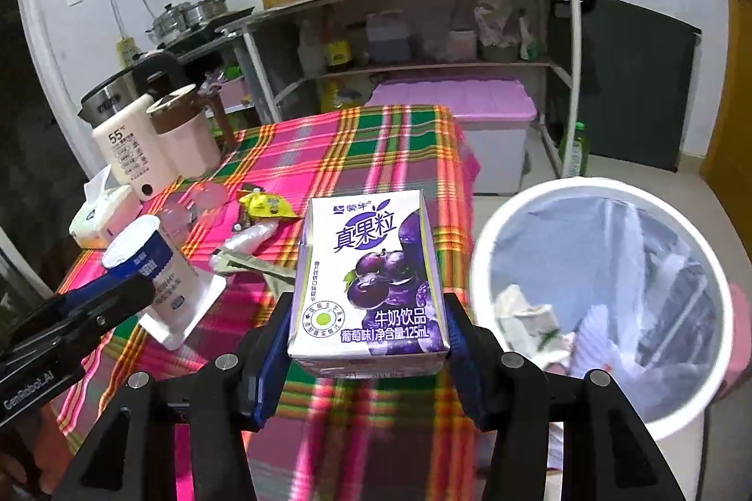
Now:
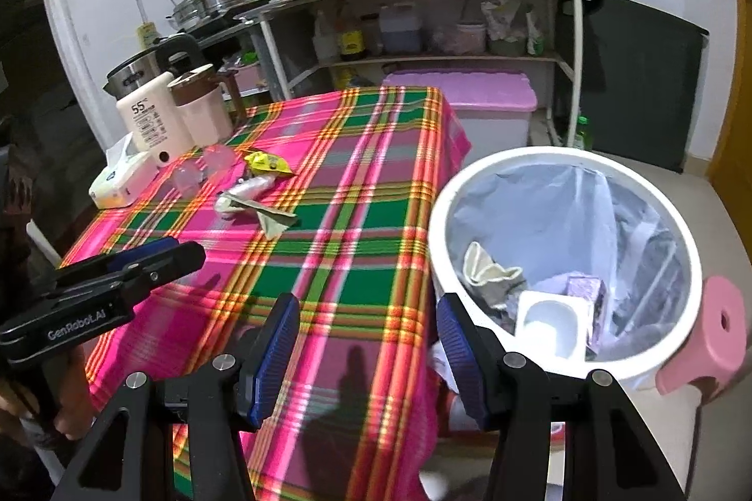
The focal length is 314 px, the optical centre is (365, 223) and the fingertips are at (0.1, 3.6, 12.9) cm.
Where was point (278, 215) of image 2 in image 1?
[290, 278]
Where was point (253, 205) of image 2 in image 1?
[257, 266]
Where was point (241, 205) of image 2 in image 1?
[242, 266]
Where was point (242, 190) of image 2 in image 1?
[241, 242]
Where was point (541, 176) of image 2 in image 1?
[572, 211]
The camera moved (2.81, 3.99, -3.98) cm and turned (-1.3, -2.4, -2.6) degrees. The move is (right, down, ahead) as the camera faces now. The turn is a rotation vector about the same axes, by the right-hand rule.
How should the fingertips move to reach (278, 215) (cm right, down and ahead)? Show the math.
In image 1: (290, 278)
Lens distortion: small
Without the rotation = (290, 278) rotated by (1.3, 2.4, 2.6) degrees = (302, 267)
Parallax in y = 267 - 215 = 52 px
Pixels from centre = 267 - 223 = 44 px
Depth = (focal length * move down - pixels from centre * move ahead) / parallax = (314 * 3.99 - 44 * (-3.98)) / 52 = (1252.86 - (-175.12)) / 52 = 1427.98 / 52 = 27.5 cm
Right of the camera = (x - centre x) * depth / focal length = (278 - 365) * 27.5 / 314 = -7.6 cm
Down from the camera = (y - centre y) * depth / focal length = (215 - 223) * 27.5 / 314 = -0.7 cm
Offset = (right, down, depth) - fingertips = (-7.6, -0.7, 27.5) - (0.1, 3.6, 12.9) = (-7.7, -4.3, 14.6) cm
Between the fingers? no
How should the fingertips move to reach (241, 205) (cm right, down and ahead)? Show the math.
In image 1: (242, 266)
Lens distortion: small
Without the rotation = (242, 266) rotated by (1.3, 2.4, 2.6) degrees = (256, 253)
Parallax in y = 253 - 205 = 48 px
Pixels from centre = 253 - 223 = 30 px
Depth = (focal length * move down - pixels from centre * move ahead) / parallax = (314 * 3.99 - 30 * (-3.98)) / 48 = (1252.86 - (-119.4)) / 48 = 1372.26 / 48 = 28.6 cm
Right of the camera ≈ -11.9 cm
Down from the camera ≈ -1.7 cm
Offset = (right, down, depth) - fingertips = (-11.9, -1.7, 28.6) - (0.1, 3.6, 12.9) = (-12.0, -5.3, 15.7) cm
Between the fingers? no
